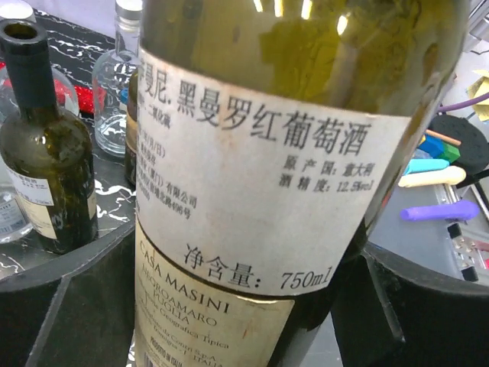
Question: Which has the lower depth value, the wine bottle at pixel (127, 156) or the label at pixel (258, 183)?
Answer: label

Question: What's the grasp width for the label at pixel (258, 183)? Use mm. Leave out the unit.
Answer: 58

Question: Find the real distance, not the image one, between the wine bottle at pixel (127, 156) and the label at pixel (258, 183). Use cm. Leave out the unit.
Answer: 42.1

